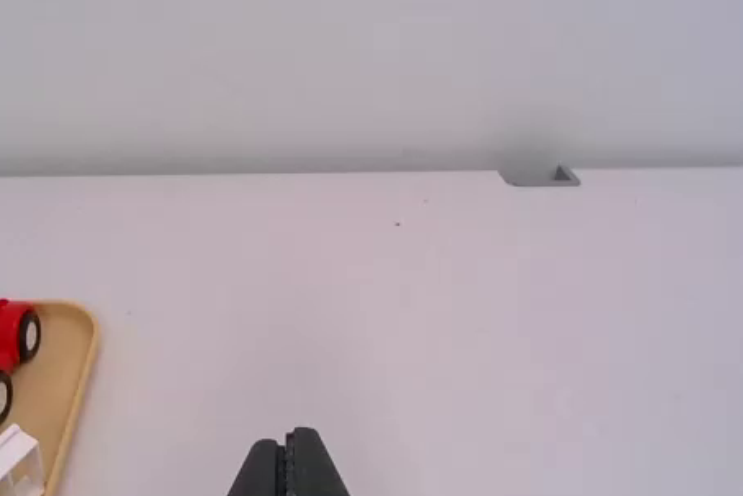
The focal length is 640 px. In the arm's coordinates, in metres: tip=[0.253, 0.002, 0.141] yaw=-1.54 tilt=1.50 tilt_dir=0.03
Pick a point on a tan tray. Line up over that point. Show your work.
Tan tray: at (69, 351)
Spot straight below the gripper: below the picture
Error right in the picture ≈ -0.124 m
Error up in the picture ≈ 0.222 m
Picture right, in the arm's axes = (cos(yaw), sin(yaw)) = (cos(-1.54), sin(-1.54)) = (0.031, -1.000)
Picture up, in the arm's axes = (-sin(yaw), cos(yaw)) = (1.000, 0.031)
Move = error right × picture right + error up × picture up = -0.124 × (0.031, -1.000) + 0.222 × (1.000, 0.031) = (0.218, 0.131) m
Goal = tip + move = (0.253, 0.002) + (0.218, 0.131) = (0.471, 0.133) m
Distance to move = √(0.218² + 0.131²) = 0.254 m
Lined up to begin with (within 0.02 m)? 0.254 ≥ 0.02, so no
